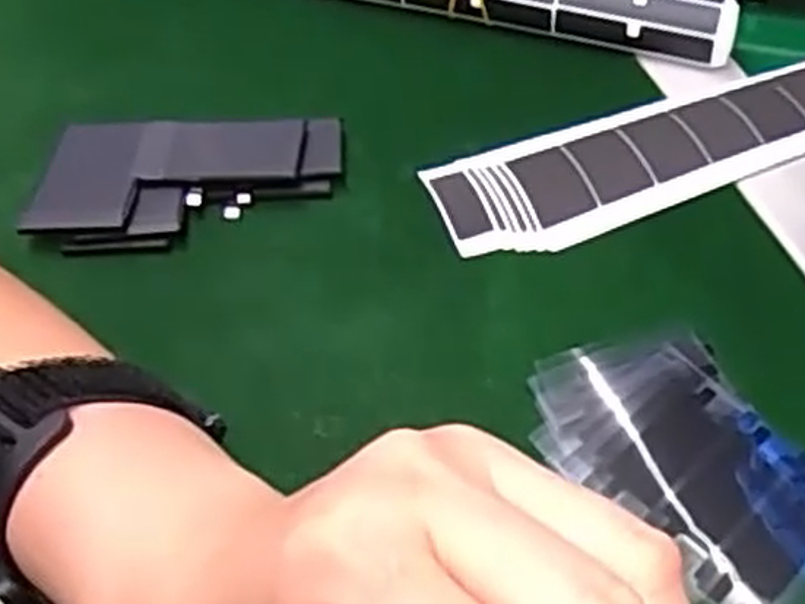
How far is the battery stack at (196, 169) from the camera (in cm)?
40.5
